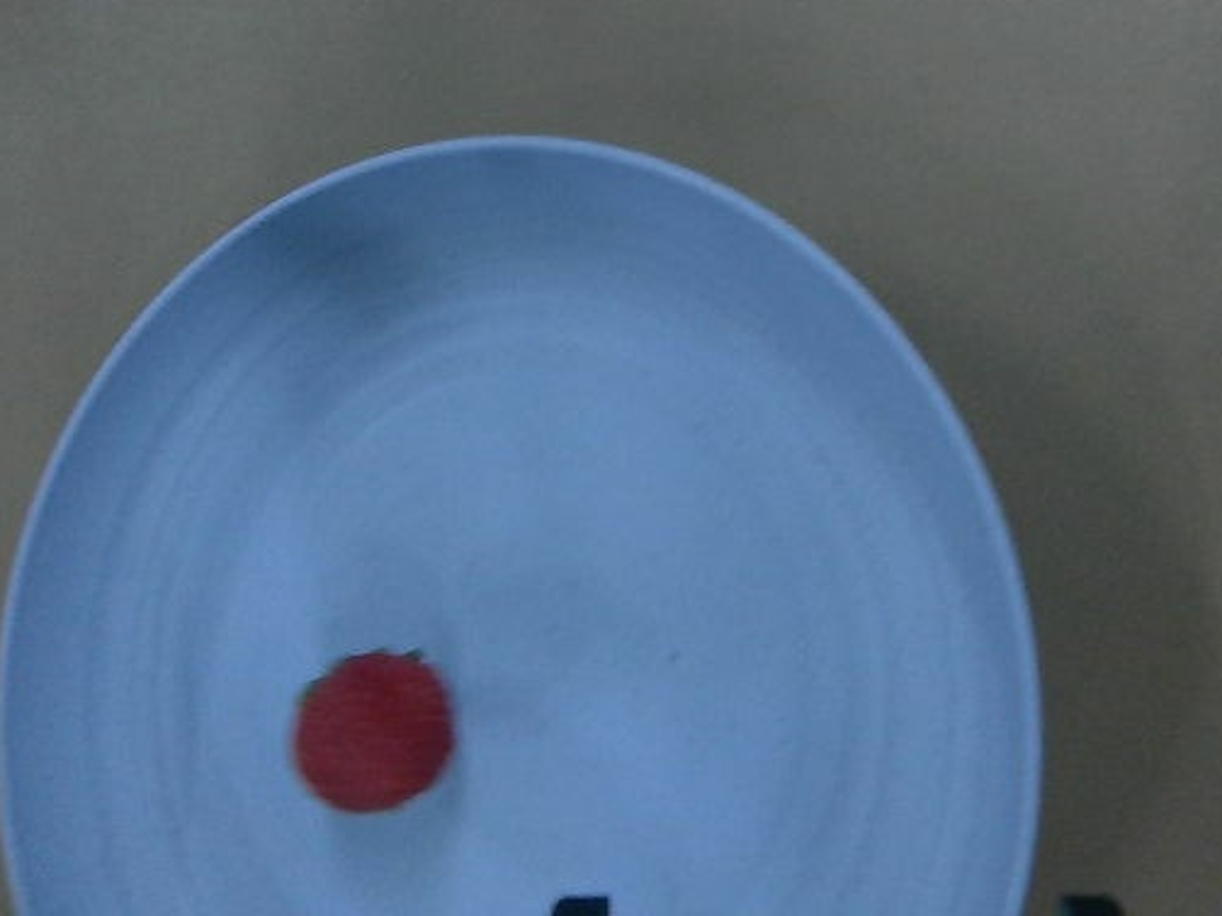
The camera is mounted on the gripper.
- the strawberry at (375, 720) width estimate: 3.3 centimeters.
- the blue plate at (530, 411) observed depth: 24.6 centimeters.
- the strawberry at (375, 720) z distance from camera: 23.6 centimeters.
